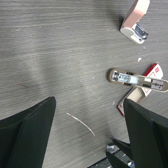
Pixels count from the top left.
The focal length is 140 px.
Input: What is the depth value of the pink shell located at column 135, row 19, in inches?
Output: 8 in from the camera.
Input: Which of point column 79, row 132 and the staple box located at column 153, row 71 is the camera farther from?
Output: That would be the staple box located at column 153, row 71.
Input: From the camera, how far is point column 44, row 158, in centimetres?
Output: Roughly 22 cm from the viewpoint.
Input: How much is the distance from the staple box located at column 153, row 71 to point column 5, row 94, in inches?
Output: Best guess: 11 in.
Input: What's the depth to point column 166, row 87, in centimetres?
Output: Looks like 23 cm.
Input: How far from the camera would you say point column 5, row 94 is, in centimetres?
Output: 18 cm from the camera.
